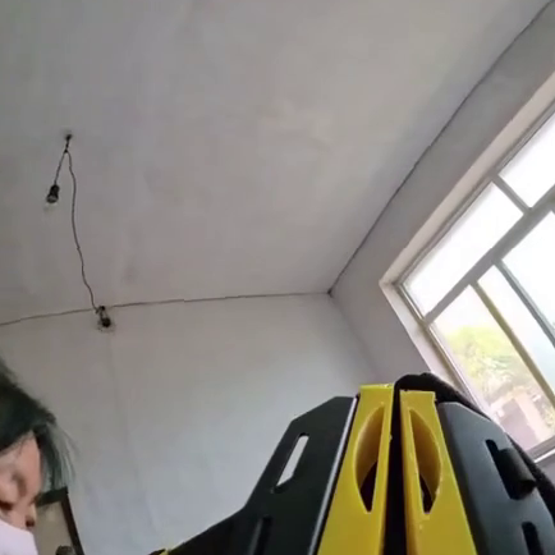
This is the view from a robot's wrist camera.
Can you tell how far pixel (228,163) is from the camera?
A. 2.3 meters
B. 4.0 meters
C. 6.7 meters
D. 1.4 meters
A
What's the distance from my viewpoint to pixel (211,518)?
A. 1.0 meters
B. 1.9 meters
B
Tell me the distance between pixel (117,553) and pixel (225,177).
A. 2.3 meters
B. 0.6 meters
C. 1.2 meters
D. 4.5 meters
A
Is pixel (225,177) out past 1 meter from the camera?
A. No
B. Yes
B
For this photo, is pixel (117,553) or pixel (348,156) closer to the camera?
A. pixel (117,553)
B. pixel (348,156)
A
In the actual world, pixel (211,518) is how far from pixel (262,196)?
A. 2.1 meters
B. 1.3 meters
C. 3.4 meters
A
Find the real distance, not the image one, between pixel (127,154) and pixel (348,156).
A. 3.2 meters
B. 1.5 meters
B
